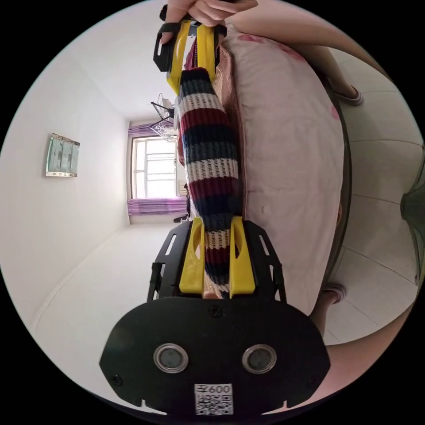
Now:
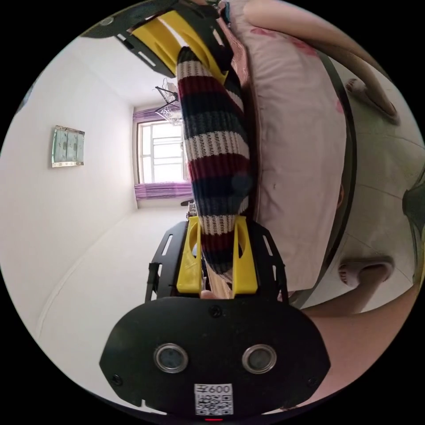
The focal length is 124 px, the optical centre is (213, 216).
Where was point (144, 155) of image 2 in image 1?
[137, 170]
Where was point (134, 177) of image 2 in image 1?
[127, 192]
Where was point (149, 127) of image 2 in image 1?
[144, 142]
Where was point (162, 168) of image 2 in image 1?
[155, 183]
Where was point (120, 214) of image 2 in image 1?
[112, 230]
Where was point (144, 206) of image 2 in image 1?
[136, 222]
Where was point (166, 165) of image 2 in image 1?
[159, 181]
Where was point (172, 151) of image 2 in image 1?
[165, 167]
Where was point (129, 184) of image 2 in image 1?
[122, 199]
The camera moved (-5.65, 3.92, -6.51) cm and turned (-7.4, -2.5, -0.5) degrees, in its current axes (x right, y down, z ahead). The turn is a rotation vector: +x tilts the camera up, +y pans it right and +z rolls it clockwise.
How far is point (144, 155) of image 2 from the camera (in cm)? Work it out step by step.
Match in image 1: (137, 170)
Lens distortion: too large to triangulate
Estimated depth ~ 413.6 cm
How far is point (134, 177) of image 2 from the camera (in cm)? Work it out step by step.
Match in image 1: (127, 192)
Lens distortion: too large to triangulate
Estimated depth ~ 422.2 cm
